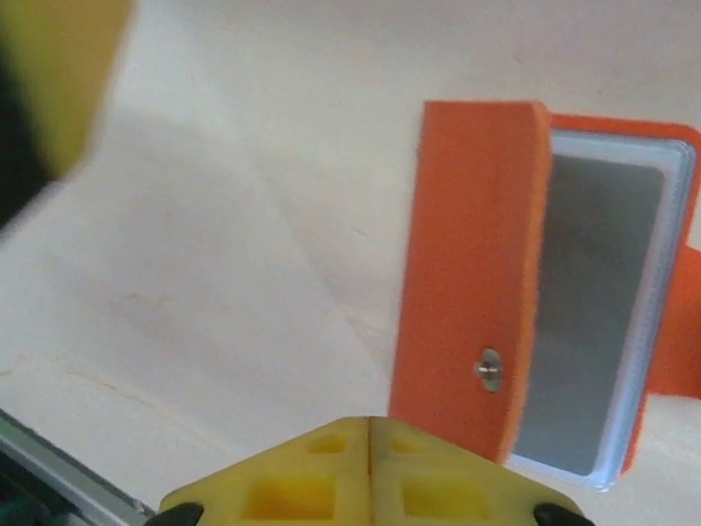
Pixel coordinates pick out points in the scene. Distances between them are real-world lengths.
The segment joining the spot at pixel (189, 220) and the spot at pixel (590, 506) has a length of 169 millimetres.
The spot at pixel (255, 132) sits 187 millimetres from the camera.
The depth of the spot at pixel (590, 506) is 163 millimetres.
